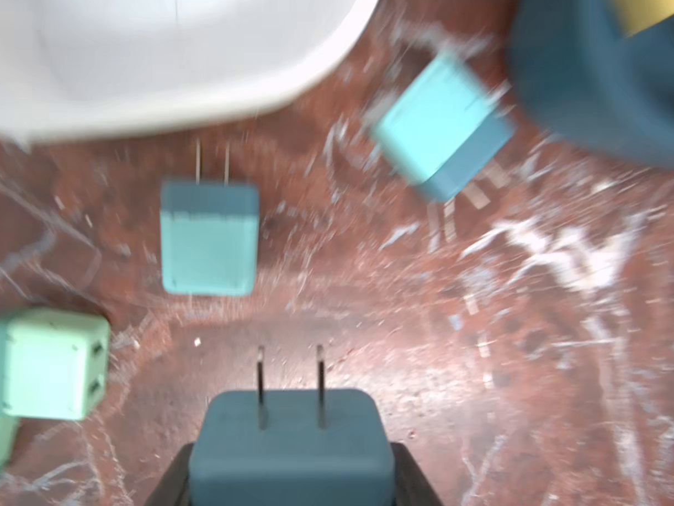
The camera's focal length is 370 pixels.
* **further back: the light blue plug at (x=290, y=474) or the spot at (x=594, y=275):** The spot at (x=594, y=275)
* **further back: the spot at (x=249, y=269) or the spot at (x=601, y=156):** The spot at (x=601, y=156)
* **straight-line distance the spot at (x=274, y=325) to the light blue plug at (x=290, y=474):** 12.2 cm
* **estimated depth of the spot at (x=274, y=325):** 18.9 cm
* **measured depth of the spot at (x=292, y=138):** 18.0 cm
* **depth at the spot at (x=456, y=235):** 19.8 cm
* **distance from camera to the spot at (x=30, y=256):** 16.6 cm
